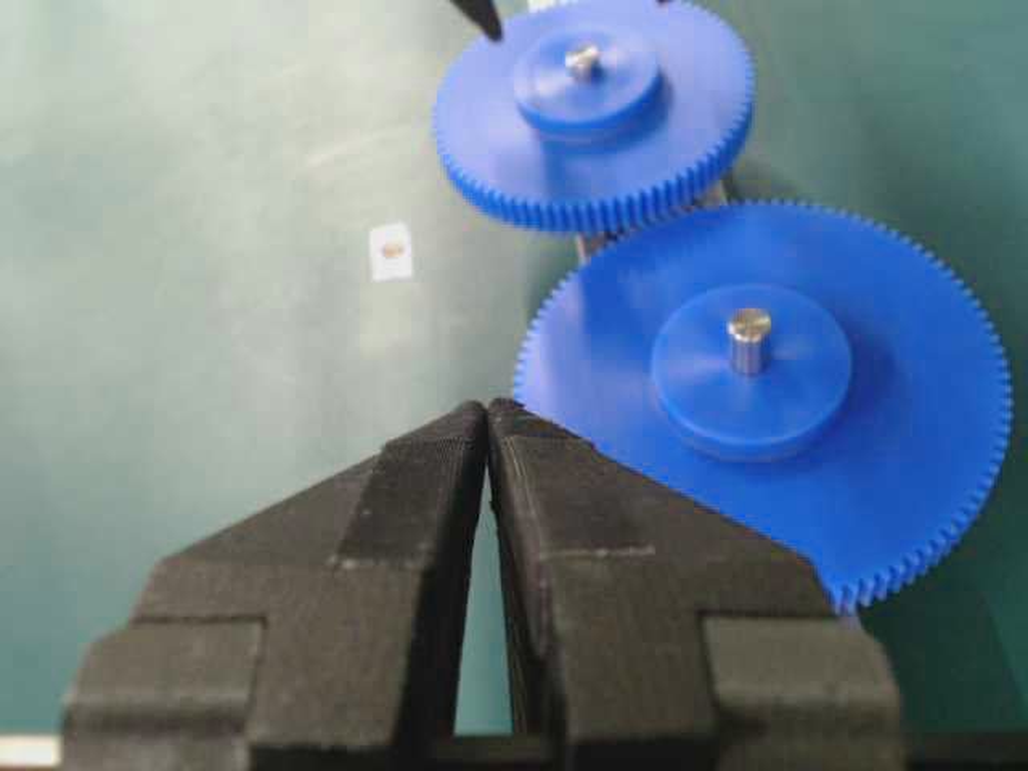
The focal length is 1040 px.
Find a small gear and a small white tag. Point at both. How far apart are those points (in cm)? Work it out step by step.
Small gear: pixel (587, 124), depth ≈ 34.1 cm
Small white tag: pixel (391, 249), depth ≈ 43.3 cm
Difference across the image ≈ 7.9 cm
Depth difference = 43.3 - 34.1 = 9.2 cm
Distance = √(difference across the image² + depth difference²) = √(7.9² + 9.2²) = 12.1 cm
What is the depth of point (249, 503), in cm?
38.0
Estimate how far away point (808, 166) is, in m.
0.417
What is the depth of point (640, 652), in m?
0.073
